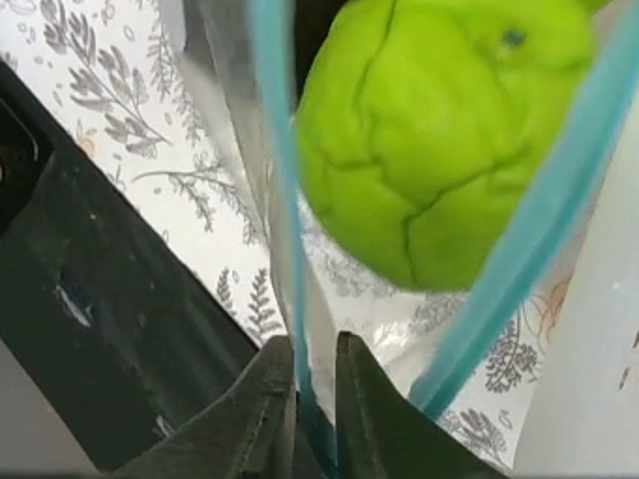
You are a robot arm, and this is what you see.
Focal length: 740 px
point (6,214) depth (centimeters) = 39.6
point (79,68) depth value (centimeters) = 36.4
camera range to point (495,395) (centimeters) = 26.9
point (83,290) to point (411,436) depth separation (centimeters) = 28.2
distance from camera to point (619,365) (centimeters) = 15.9
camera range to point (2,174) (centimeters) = 39.1
